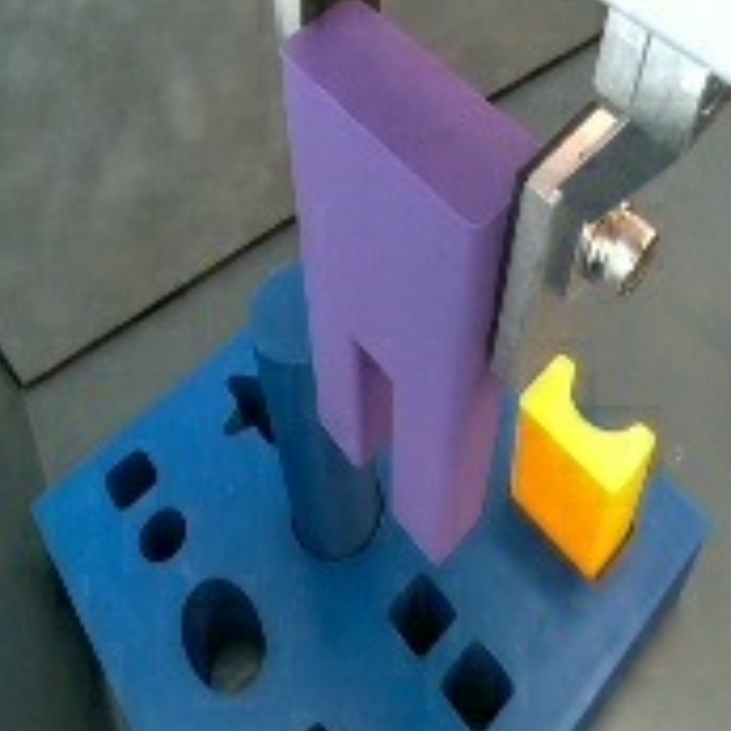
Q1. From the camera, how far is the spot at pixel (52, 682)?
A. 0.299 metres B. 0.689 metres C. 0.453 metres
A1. A

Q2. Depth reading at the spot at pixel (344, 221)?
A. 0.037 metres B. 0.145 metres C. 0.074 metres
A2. B

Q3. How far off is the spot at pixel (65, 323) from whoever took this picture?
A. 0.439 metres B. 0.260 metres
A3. A

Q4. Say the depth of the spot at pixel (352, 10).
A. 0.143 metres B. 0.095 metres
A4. A

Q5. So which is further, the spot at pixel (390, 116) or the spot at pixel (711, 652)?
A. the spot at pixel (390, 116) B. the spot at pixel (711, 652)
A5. B

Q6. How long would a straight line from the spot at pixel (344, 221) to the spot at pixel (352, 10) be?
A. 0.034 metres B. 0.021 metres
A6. A

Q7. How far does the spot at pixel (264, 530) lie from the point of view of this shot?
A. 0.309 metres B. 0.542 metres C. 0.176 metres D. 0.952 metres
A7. A

